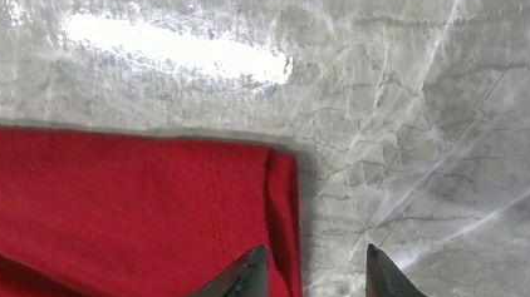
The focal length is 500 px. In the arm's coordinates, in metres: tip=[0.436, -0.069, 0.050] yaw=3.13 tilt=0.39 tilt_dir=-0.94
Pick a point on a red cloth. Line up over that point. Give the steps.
Red cloth: pixel (62, 237)
Spot straight below the gripper: (342, 198)
Offset right in the picture ≈ -0.123 m
Offset up in the picture ≈ -0.031 m
Picture right, in the arm's axes = (cos(yaw), sin(yaw)) = (cos(3.13), sin(3.13)) = (-1.000, 0.012)
Picture up, in the arm's axes = (-sin(yaw), cos(yaw)) = (-0.012, -1.000)
Move = offset right × picture right + offset up × picture up = -0.123 × (-1.000, 0.012) + (-0.031) × (-0.012, -1.000) = (0.123, 0.030) m
Goal = tip + move = (0.436, -0.069) + (0.123, 0.030) = (0.559, -0.039) m
Distance to move = √(0.123² + 0.030²) = 0.127 m
Lined up before the move (within 0.02 m)? 0.127 ≥ 0.02, so no
